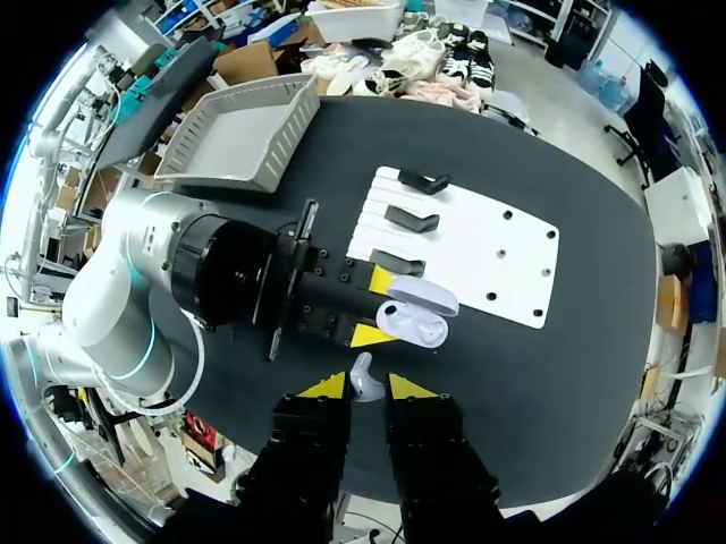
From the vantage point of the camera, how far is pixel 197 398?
1.137 ft

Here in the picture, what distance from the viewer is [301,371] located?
32.3 cm

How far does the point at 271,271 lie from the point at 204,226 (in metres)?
0.068

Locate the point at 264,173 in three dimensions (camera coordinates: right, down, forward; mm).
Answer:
(-154, -166, 307)

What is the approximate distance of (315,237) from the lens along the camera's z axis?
337 mm

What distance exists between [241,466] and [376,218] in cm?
173.9

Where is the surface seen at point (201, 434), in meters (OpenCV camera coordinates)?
(-1.118, 1.009, 1.075)

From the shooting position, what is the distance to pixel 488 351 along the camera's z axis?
0.289 meters

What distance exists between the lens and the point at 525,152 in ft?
0.993

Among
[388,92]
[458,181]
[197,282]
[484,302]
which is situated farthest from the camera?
[388,92]

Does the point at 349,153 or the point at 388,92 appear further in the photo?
the point at 388,92

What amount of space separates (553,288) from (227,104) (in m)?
0.760

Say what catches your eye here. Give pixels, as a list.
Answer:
- earbud (362, 376)

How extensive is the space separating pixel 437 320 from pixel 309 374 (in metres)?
0.238

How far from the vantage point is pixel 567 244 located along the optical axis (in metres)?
0.280

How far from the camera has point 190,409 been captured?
34.9 cm

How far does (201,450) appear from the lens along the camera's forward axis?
0.976 metres
